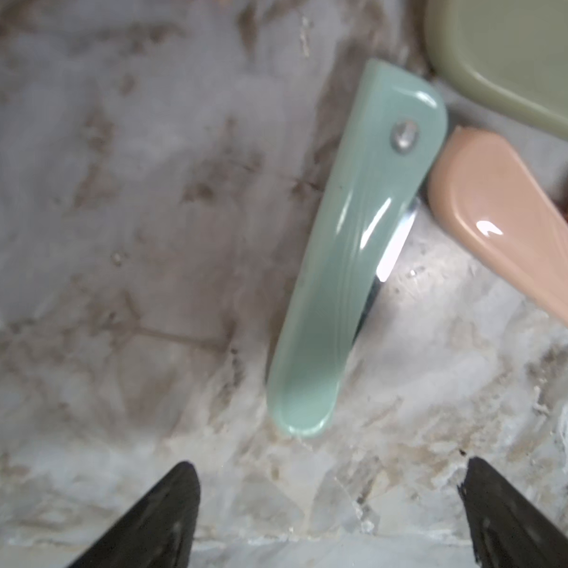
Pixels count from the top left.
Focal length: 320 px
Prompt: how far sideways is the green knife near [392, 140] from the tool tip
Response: Right: 1.4 centimetres

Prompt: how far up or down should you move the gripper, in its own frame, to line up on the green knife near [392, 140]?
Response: Up: 8.4 centimetres

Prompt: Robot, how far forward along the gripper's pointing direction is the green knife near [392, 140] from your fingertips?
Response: Around 1.9 centimetres

